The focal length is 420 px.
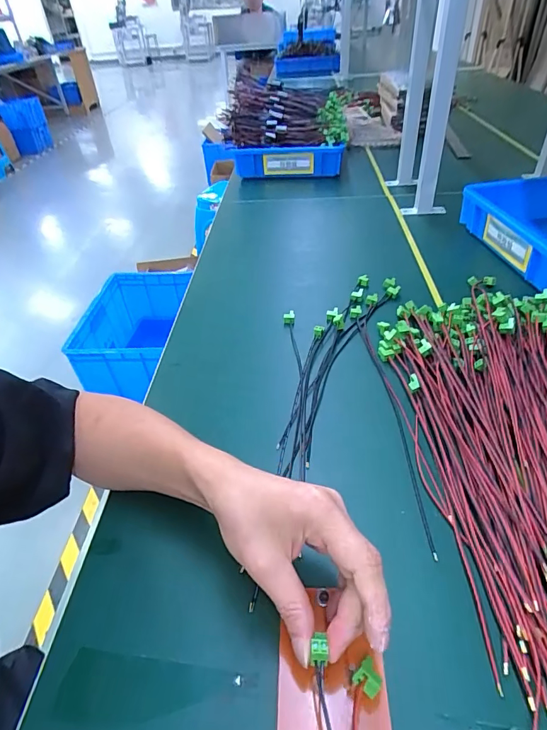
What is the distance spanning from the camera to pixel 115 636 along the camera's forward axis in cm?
32.2

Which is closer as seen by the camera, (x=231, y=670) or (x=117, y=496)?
(x=231, y=670)

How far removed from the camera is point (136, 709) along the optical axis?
0.288 m

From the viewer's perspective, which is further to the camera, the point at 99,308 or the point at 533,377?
the point at 99,308

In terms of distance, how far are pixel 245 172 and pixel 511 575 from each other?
105.1 centimetres

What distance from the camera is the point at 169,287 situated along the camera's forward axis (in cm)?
127.8

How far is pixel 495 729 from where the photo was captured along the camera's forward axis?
0.886ft

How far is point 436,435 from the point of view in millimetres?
442

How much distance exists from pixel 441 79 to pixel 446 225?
0.262m

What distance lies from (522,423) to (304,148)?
860 mm

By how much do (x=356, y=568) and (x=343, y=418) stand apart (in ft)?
0.784

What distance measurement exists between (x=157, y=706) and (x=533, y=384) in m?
0.452

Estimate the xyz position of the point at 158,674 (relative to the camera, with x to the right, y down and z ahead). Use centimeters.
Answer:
(-8.2, 22.1, 30.2)

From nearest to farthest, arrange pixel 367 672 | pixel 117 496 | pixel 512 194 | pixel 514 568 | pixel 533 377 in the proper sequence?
1. pixel 367 672
2. pixel 514 568
3. pixel 117 496
4. pixel 533 377
5. pixel 512 194

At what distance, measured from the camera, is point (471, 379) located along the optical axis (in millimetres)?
492

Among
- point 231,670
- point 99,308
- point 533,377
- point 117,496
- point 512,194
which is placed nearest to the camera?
point 231,670

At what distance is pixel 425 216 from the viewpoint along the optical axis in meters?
0.888

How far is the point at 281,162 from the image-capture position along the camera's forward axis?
1.058m

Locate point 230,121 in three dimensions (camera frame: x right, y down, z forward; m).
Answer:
(-0.103, -0.587, 1.023)

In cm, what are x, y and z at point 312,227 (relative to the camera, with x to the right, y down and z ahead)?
(7.8, -27.8, 85.4)

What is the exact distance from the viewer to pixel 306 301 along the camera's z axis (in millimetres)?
679

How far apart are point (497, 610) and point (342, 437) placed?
20.2 cm

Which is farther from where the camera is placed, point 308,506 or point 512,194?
point 512,194
